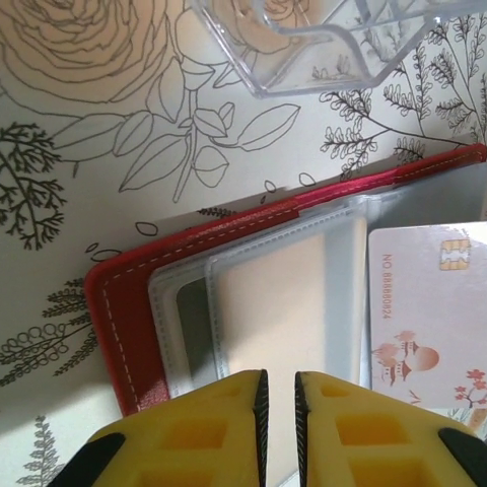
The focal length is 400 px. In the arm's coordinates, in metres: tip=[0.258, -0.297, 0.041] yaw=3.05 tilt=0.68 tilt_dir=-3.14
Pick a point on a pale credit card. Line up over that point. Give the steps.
Pale credit card: pixel (443, 305)
Spot straight below the gripper: (233, 347)
Error right in the picture: about 0.071 m
Error up in the picture: about -0.005 m (measured in the arm's xy plane; from this camera angle, the point appears above the landing spot)
Picture right, in the arm's axes = (cos(yaw), sin(yaw)) = (cos(3.05), sin(3.05)) = (-0.996, 0.091)
Picture up, in the arm's axes = (-sin(yaw), cos(yaw)) = (-0.091, -0.996)
Move = error right * picture right + error up * picture up = 0.071 * (-0.996, 0.091) + (-0.005) * (-0.091, -0.996) = (-0.070, 0.011) m
Goal = tip + move = (0.258, -0.297) + (-0.070, 0.011) = (0.188, -0.286) m
Length of the move = sqrt((-0.070)^2 + 0.011^2) = 0.071 m
Lined up to begin with (within 0.02 m)? 0.071 >= 0.02, so no
